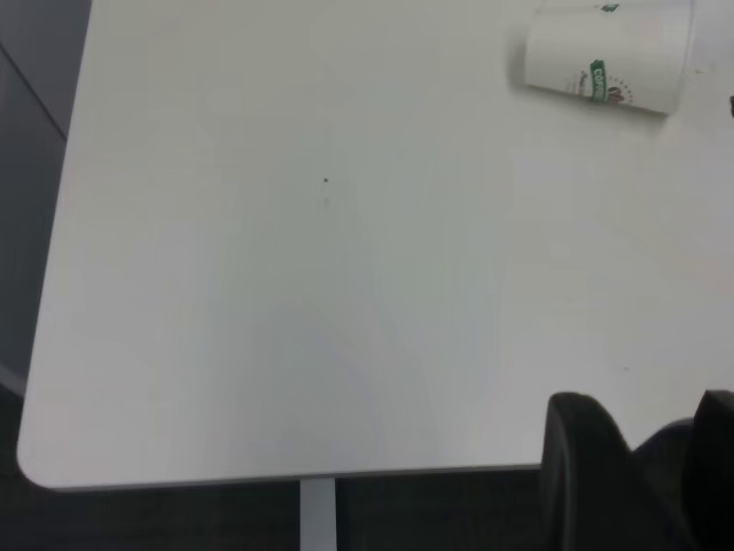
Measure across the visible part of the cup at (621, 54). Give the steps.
True span ≈ 11.8 cm
Edges: (525, 50), (688, 57)
Apparent span = √((688 − 525)² + (57 − 50)²) = 163 px
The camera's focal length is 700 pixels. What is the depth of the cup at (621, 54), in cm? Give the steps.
Distance = focal length × true span ÷ apparent span = 700 × 11.8 ÷ 163 = 50.7 cm
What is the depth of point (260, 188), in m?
0.565
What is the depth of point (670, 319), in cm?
49.9
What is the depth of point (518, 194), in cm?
55.0
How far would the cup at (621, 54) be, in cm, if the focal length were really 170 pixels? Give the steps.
Distance = focal length × true span ÷ apparent span = 170 × 11.8 ÷ 163 = 12.3 cm
